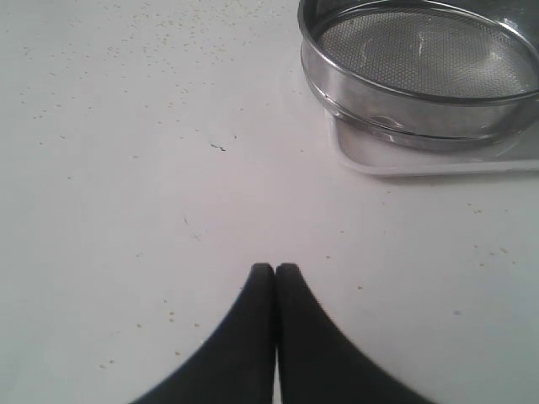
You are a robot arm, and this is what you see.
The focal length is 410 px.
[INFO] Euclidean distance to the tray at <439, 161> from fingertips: 222 mm
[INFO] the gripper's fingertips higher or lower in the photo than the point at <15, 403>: higher
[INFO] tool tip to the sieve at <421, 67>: 289 mm
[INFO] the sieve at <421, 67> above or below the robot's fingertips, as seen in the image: above
